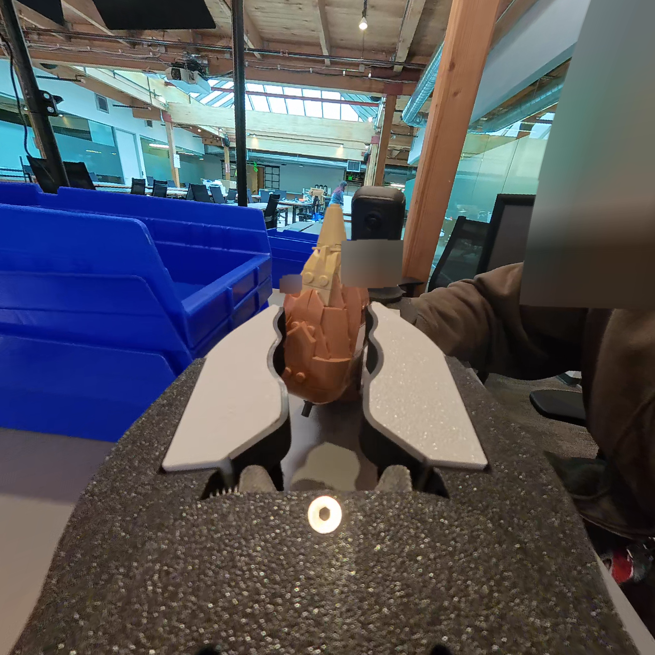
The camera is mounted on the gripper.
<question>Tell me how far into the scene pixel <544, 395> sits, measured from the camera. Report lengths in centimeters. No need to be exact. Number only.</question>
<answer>52</answer>
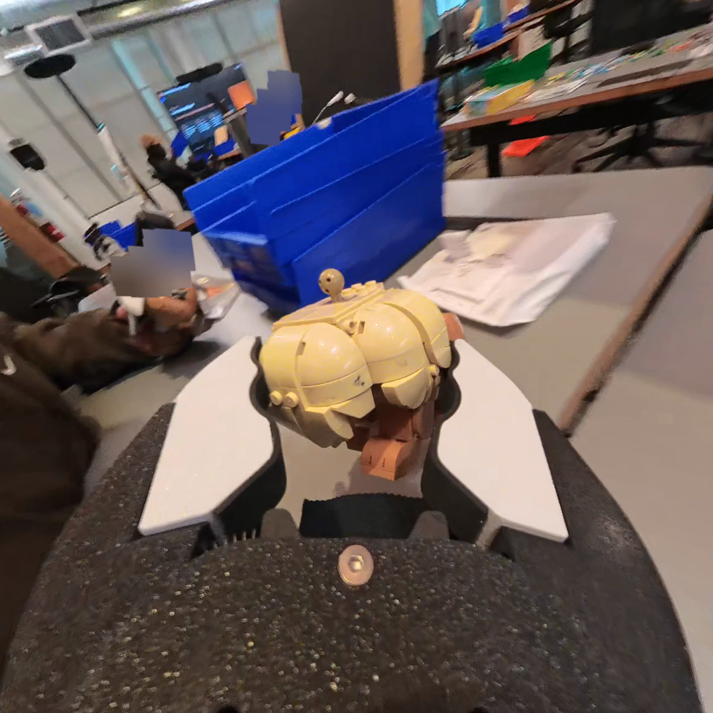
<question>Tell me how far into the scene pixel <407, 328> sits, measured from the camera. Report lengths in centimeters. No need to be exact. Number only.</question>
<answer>10</answer>
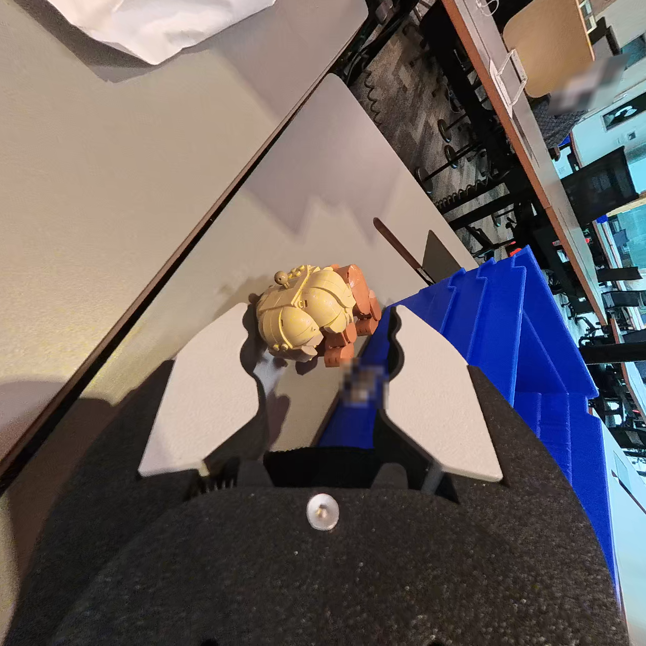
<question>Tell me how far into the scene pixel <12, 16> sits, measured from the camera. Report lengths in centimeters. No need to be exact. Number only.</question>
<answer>11</answer>
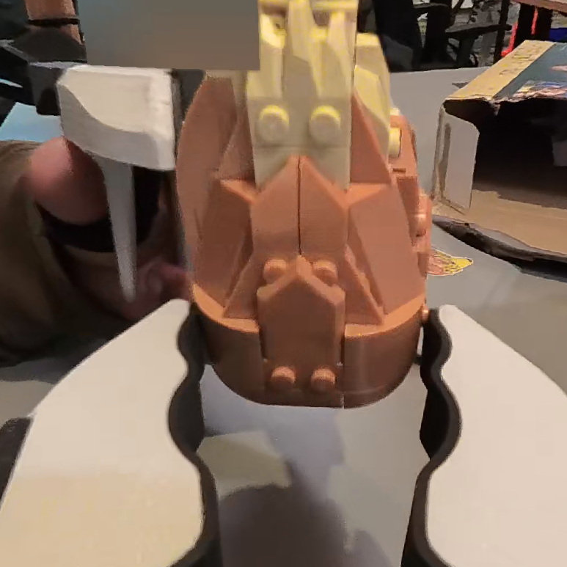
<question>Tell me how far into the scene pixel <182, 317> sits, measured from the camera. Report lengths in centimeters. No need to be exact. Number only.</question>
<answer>12</answer>
